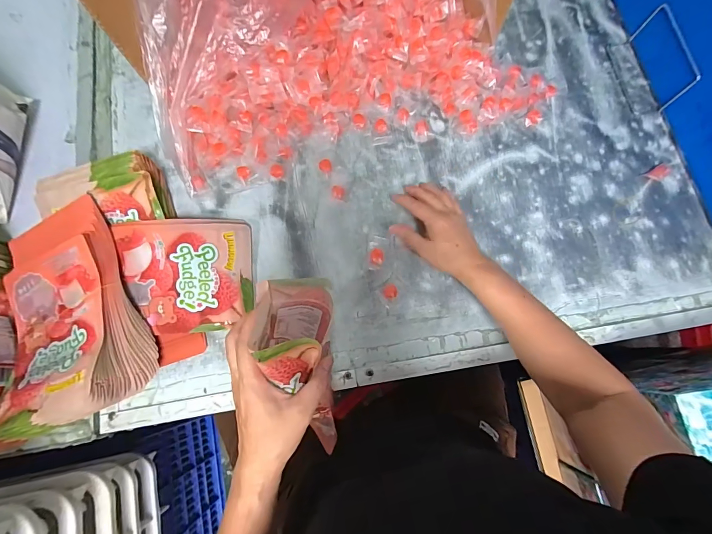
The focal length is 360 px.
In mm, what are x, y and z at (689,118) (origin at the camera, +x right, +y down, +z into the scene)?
(527, -235, 555)

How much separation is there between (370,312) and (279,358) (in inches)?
9.05

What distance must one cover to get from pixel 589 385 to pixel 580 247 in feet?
0.841

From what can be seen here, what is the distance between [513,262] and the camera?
1.790ft

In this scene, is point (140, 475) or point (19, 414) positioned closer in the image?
point (19, 414)

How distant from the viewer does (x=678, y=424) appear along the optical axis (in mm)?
379

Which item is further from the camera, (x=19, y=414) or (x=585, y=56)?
(x=585, y=56)

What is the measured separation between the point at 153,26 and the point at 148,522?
0.774m

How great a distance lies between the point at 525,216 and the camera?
56.3 cm

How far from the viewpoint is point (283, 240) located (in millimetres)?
564

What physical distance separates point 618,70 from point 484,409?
63.2 centimetres

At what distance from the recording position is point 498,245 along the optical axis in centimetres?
55.3

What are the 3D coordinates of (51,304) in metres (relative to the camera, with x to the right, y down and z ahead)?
(-0.414, 0.052, 0.501)

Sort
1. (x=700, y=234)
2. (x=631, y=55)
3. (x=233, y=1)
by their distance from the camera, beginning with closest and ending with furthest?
1. (x=233, y=1)
2. (x=700, y=234)
3. (x=631, y=55)

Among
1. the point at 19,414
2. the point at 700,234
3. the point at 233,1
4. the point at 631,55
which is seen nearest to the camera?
the point at 19,414

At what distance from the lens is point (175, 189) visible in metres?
0.590

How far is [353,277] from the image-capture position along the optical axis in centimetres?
54.6

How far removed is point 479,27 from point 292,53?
0.297 m

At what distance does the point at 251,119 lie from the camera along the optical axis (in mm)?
581

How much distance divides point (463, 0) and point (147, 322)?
2.253ft

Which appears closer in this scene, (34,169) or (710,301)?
(710,301)

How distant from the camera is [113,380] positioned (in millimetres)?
443

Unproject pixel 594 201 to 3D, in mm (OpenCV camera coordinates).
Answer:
(384, -106, 567)
